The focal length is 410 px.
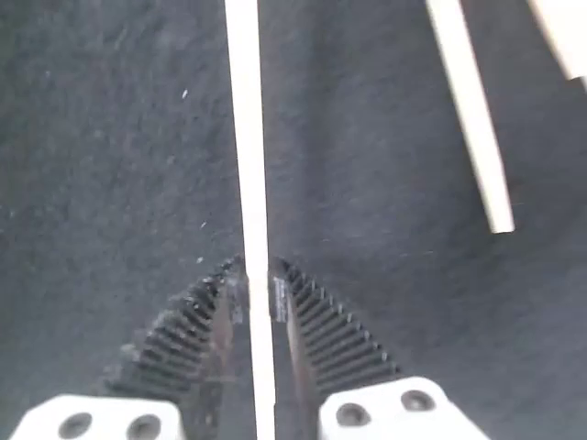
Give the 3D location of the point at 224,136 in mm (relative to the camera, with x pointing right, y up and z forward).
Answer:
(-27, 28, 137)

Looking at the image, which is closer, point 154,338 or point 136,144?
point 154,338

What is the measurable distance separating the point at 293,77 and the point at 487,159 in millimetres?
75

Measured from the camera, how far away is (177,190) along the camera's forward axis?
0.141 meters

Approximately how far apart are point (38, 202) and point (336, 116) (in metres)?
0.103

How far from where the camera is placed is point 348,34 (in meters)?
0.131

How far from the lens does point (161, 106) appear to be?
13.3 centimetres

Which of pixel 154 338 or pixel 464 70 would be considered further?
pixel 464 70

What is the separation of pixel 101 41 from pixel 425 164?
112mm

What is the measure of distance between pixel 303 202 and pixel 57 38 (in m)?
0.091

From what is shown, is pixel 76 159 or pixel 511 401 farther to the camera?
pixel 511 401

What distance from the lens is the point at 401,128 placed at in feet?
0.467

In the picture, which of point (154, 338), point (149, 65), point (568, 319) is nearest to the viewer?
point (154, 338)

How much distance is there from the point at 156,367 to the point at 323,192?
0.081 meters

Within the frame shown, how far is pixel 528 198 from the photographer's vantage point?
0.155 meters

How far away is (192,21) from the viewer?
5.00 inches

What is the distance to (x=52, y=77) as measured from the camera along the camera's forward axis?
0.417 ft

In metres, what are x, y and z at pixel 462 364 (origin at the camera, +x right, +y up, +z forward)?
(0.066, -0.060, 0.174)

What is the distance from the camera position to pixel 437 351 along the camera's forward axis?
0.561ft

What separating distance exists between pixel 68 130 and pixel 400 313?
5.30 inches

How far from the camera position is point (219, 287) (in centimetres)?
11.4

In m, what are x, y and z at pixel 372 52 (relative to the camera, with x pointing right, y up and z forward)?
(0.022, 0.054, 0.134)

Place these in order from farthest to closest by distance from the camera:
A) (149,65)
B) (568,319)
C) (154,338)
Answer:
1. (568,319)
2. (149,65)
3. (154,338)
